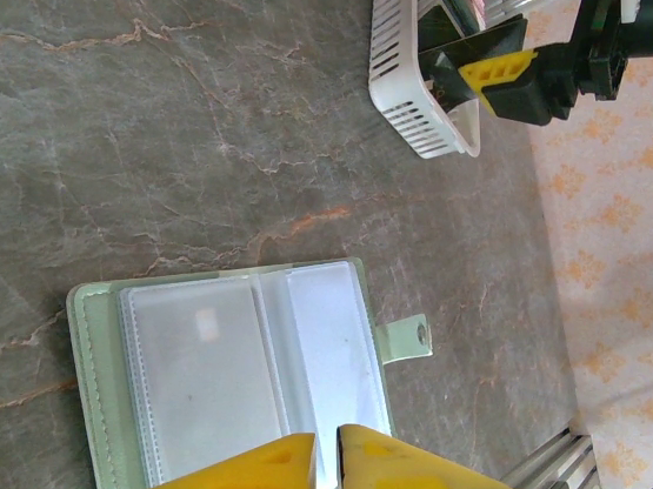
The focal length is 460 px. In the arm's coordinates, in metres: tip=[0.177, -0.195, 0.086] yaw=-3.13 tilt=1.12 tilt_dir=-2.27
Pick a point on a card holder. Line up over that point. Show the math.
Card holder: pixel (235, 373)
Going straight down, the gripper lands at: (138, 443)
Error right in the picture ≈ 0.034 m
Error up in the picture ≈ 0.024 m
Picture right, in the arm's axes = (cos(yaw), sin(yaw)) = (cos(-3.13), sin(-3.13)) = (-1.000, -0.012)
Picture up, in the arm's axes = (-sin(yaw), cos(yaw)) = (0.012, -1.000)
Move = error right × picture right + error up × picture up = 0.034 × (-1.000, -0.012) + 0.024 × (0.012, -1.000) = (-0.034, -0.024) m
New position = tip + move = (0.177, -0.195) + (-0.034, -0.024) = (0.143, -0.219) m
Distance to move = √((-0.034)² + (-0.024)²) = 0.042 m
Lined up to begin with (within 0.02 m)? 0.042 ≥ 0.02, so no
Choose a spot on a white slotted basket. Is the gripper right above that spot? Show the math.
White slotted basket: pixel (418, 91)
Going straight down, the gripper lands at: (138, 443)
Error right in the picture ≈ 0.146 m
Error up in the picture ≈ 0.203 m
Picture right, in the arm's axes = (cos(yaw), sin(yaw)) = (cos(-3.13), sin(-3.13)) = (-1.000, -0.012)
Picture up, in the arm's axes = (-sin(yaw), cos(yaw)) = (0.012, -1.000)
Move = error right × picture right + error up × picture up = 0.146 × (-1.000, -0.012) + 0.203 × (0.012, -1.000) = (-0.144, -0.205) m
New position = tip + move = (0.177, -0.195) + (-0.144, -0.205) = (0.033, -0.400) m
Distance to move = √((-0.144)² + (-0.205)²) = 0.251 m
Lined up (within 0.02 m)? 0.251 ≥ 0.02, so no
